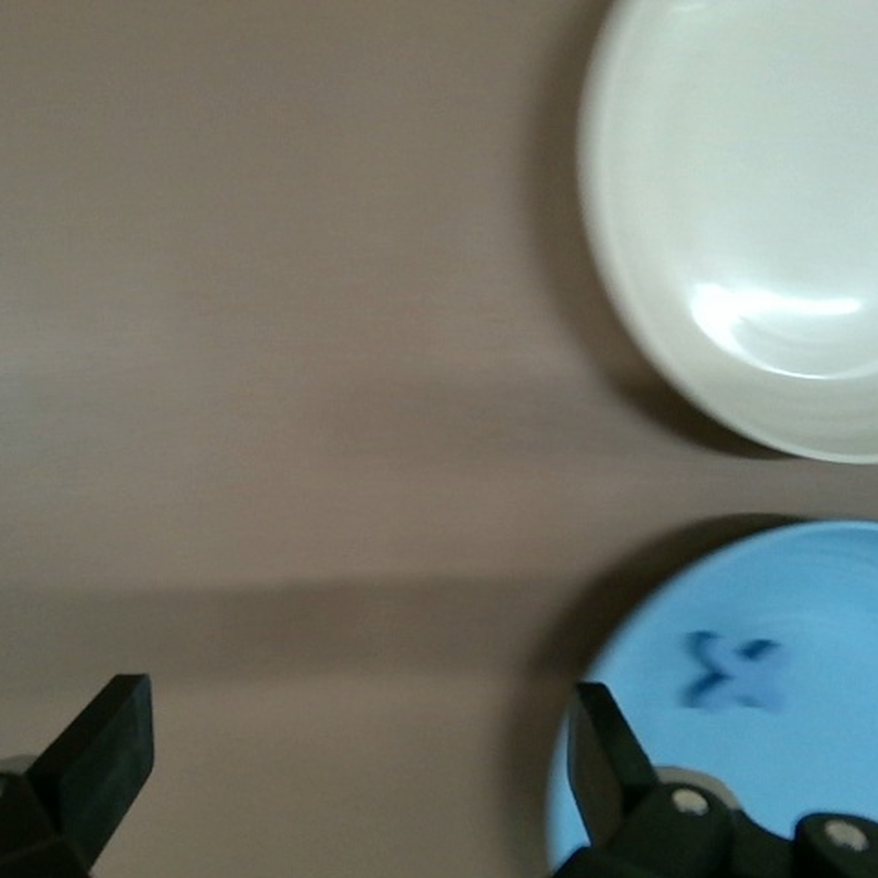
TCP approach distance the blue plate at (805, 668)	4 in.
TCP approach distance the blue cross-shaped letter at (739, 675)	4 in.
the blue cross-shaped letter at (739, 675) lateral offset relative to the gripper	Right: 5 in.
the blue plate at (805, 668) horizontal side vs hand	Right.
